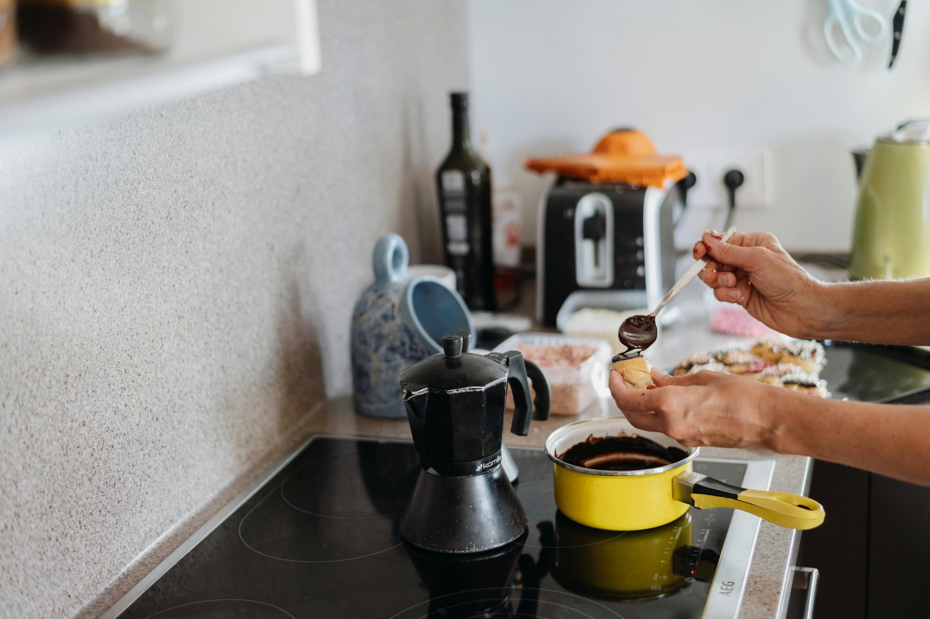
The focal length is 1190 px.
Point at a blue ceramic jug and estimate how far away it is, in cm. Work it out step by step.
Position in the image: (398, 327)
Endpoints: (372, 414), (405, 243)
Span in pixels = sqrt((405 - 372)**2 + (414 - 243)**2) = 174 px
True span ~ 20.3 cm
Distance from the camera = focal length * true span / span in pixels = 1190 * 20.3 / 174 = 138.8 cm
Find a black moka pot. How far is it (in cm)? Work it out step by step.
Position in the image: (467, 445)
Endpoints: (456, 551), (467, 335)
Span in pixels = sqrt((467 - 456)**2 + (551 - 335)**2) = 216 px
True span ~ 20.2 cm
Distance from the camera = focal length * true span / span in pixels = 1190 * 20.2 / 216 = 111.3 cm
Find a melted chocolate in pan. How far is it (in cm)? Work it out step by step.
Position in the image: (621, 453)
Endpoints: (560, 455), (687, 453)
Span in pixels = sqrt((687 - 560)**2 + (455 - 453)**2) = 127 px
True span ~ 13.1 cm
Distance from the camera = focal length * true span / span in pixels = 1190 * 13.1 / 127 = 122.7 cm
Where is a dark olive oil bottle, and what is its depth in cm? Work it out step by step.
Position in the image: (466, 213)
Endpoints: (455, 92), (477, 308)
Span in pixels = sqrt((477 - 455)**2 + (308 - 92)**2) = 217 px
True span ~ 31.4 cm
Distance from the camera = focal length * true span / span in pixels = 1190 * 31.4 / 217 = 172.2 cm
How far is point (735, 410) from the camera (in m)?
1.075
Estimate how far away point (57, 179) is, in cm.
104.9
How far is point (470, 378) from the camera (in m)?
1.088
